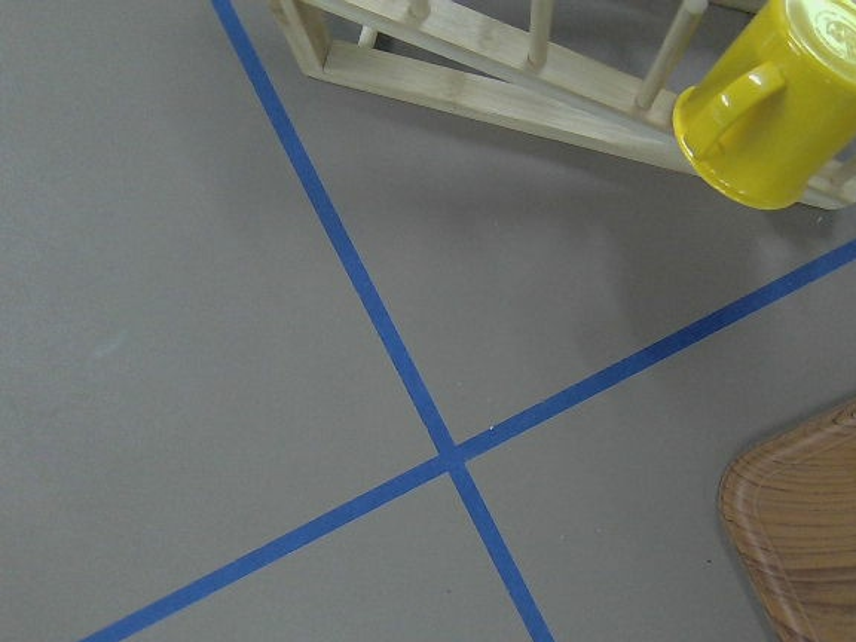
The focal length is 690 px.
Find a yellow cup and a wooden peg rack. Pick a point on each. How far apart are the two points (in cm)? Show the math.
Yellow cup: pixel (788, 97), depth ≈ 27.8 cm
Wooden peg rack: pixel (491, 97), depth ≈ 37.5 cm
Difference across the image ≈ 12.3 cm
Depth difference = 37.5 - 27.8 = 9.7 cm
Straight-line distance = sqrt(difference across the image^2 + depth difference^2) = sqrt(12.3^2 + 9.7^2) = 15.7 cm
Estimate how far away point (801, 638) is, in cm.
35.0
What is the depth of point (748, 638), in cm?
36.3
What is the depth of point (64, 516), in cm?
37.7
